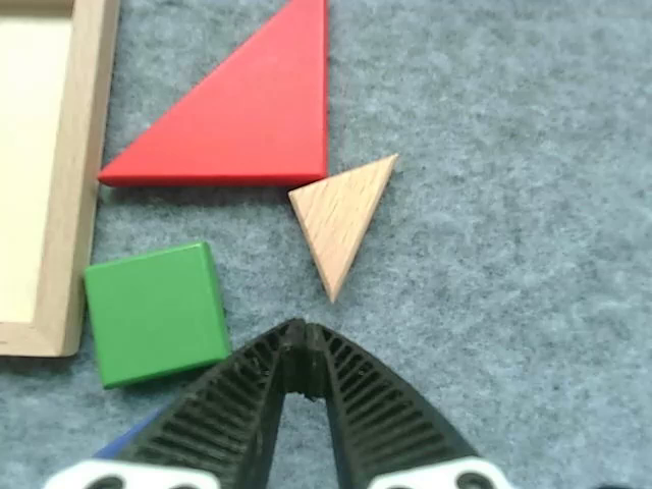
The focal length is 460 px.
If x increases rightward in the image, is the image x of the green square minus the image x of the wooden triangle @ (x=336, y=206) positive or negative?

negative

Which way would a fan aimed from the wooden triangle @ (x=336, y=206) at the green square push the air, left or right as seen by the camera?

left

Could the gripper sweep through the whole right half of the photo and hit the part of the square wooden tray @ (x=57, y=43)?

no

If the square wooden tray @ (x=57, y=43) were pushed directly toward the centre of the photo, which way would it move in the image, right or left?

right

